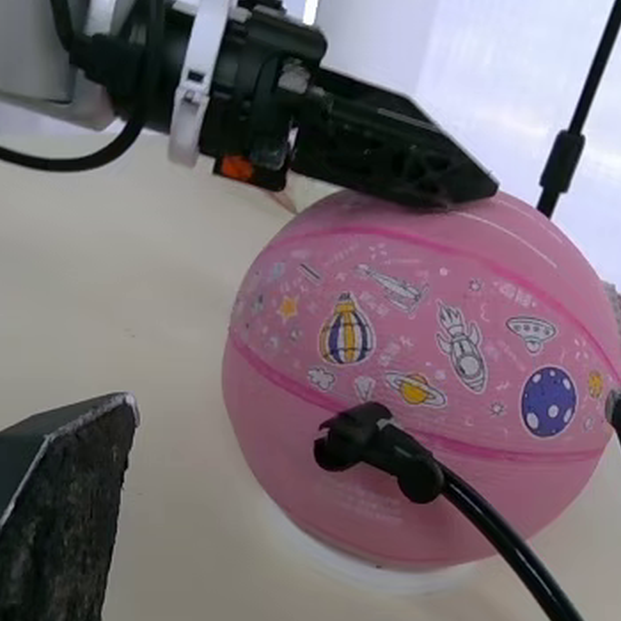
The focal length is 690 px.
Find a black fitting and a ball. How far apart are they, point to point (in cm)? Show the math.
Black fitting: at (362, 433), depth ≈ 21.0 cm
Ball: at (465, 318), depth ≈ 24.1 cm
Difference across the image ≈ 5.3 cm
Depth difference = 24.1 - 21.0 = 3.1 cm
Distance = √(difference across the image² + depth difference²) = √(5.3² + 3.1²) = 6.1 cm
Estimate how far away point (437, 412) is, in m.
0.24
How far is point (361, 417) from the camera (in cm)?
21.8
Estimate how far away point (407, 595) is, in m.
0.32
